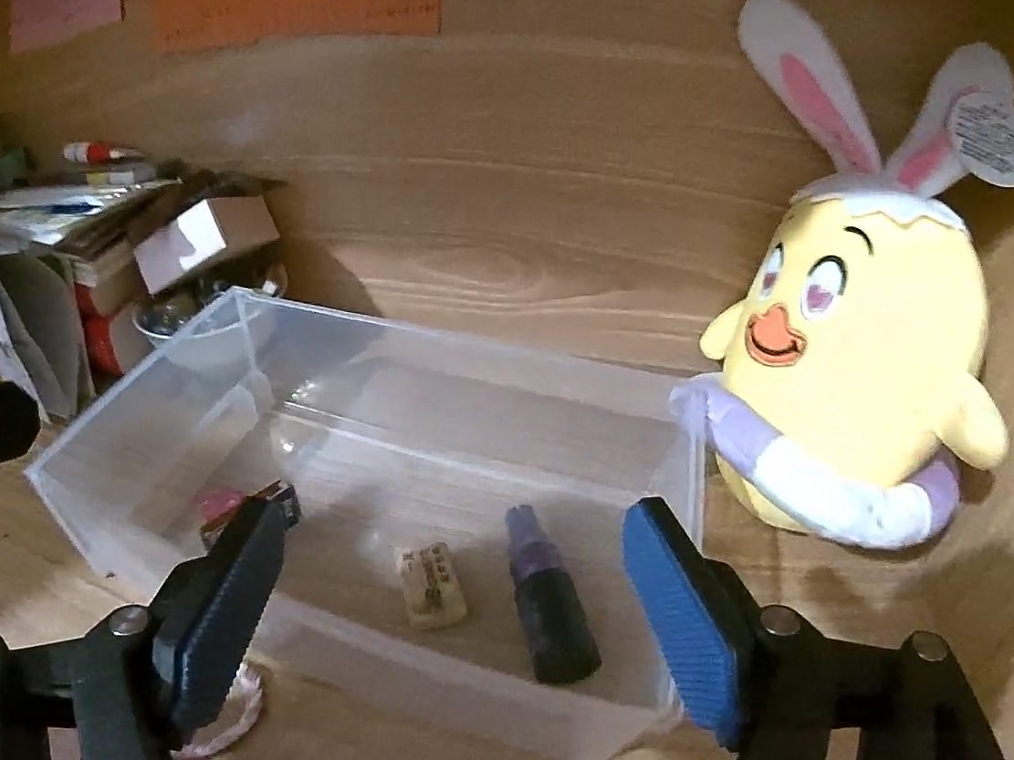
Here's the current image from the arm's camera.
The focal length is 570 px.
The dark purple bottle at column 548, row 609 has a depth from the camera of 20.3 centimetres.
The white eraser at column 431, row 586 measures 2.4 centimetres across.
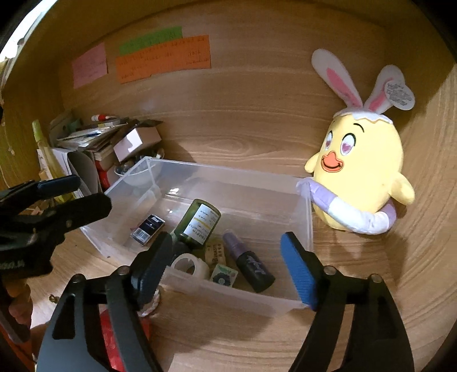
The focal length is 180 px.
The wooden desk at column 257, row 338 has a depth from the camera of 13.2 centimetres.
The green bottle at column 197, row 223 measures 3.8 centimetres across.
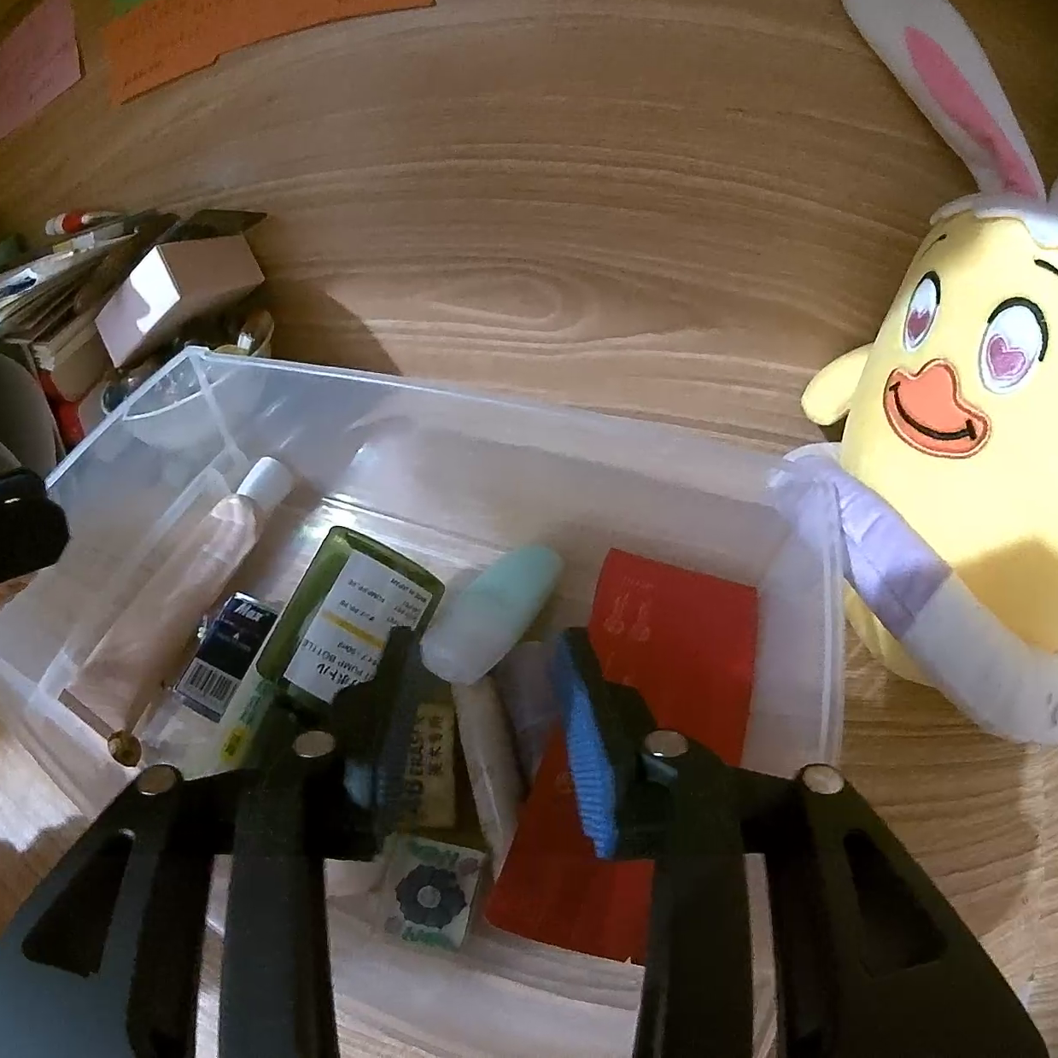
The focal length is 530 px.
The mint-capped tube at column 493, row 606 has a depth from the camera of 16.2 centimetres.
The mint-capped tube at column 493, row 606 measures 2.4 centimetres across.
